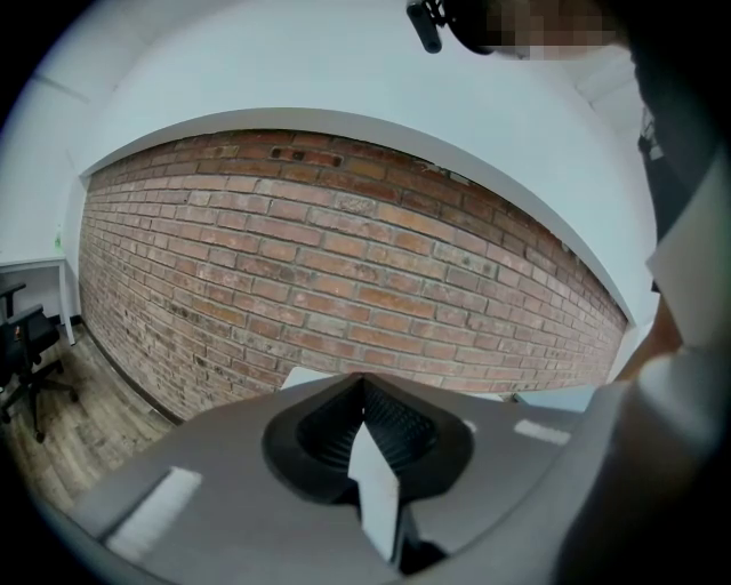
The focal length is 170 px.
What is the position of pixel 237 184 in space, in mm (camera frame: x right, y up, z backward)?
(-395, 331, -412)

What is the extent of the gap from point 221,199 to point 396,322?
0.68 meters

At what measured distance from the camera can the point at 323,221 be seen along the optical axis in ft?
1.46

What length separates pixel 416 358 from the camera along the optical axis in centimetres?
51.2

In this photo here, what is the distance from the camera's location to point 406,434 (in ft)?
0.22

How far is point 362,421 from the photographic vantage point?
0.330 feet

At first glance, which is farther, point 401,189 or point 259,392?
point 259,392

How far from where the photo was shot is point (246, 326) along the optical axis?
47.4 centimetres

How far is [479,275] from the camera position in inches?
19.07

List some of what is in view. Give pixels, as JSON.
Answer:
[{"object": "thin plain white packet", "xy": [376, 485]}]

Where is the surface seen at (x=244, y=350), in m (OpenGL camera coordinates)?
(-0.392, -0.194, -0.484)

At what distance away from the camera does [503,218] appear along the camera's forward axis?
0.46 metres

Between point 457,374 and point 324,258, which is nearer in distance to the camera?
point 324,258

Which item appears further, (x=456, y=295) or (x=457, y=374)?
(x=457, y=374)

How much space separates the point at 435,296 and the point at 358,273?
0.24m

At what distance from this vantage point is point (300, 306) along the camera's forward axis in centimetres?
47.4

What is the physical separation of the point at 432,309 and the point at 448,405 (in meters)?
0.46

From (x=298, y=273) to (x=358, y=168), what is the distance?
34.2 centimetres
